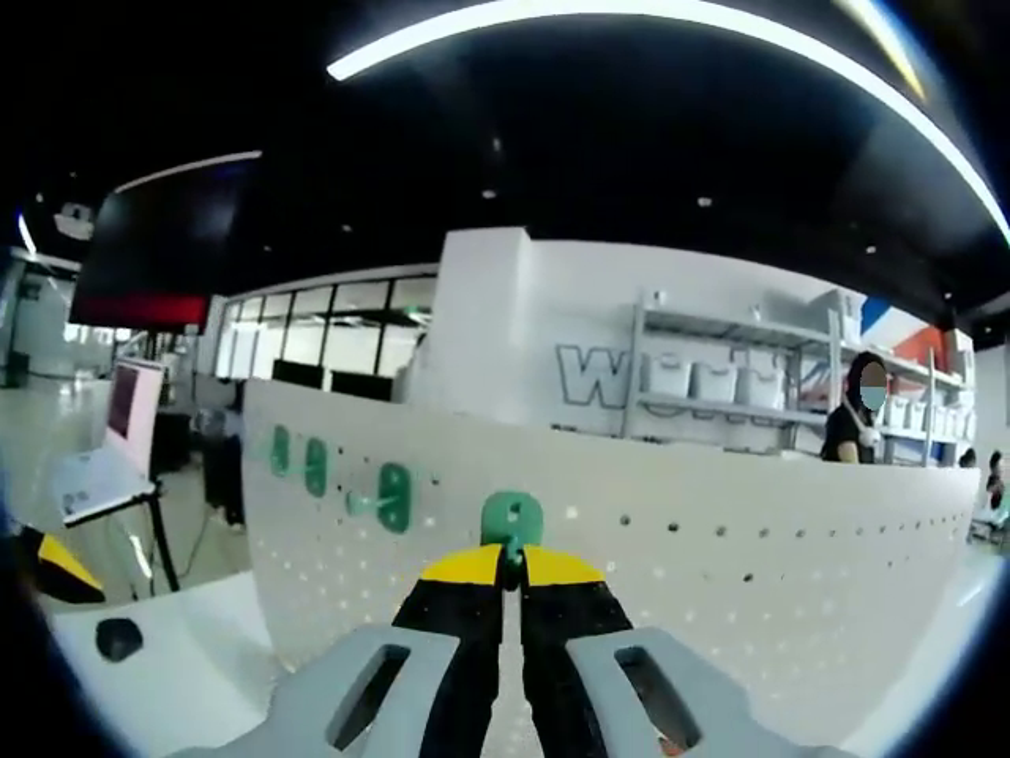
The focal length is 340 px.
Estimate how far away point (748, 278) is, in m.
2.183
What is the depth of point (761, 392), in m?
1.643
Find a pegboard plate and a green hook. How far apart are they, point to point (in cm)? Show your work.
Pegboard plate: pixel (710, 553), depth: about 12.9 cm
Green hook: pixel (510, 517), depth: about 13.0 cm
Gap in the image plane: about 10.3 cm
Depth gap = 13.0 - 12.9 = 0.1 cm
Distance = sqrt(gap in the image plane^2 + depth gap^2) = sqrt(10.3^2 + 0.1^2) = 10.3 cm
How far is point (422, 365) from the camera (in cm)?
263.9
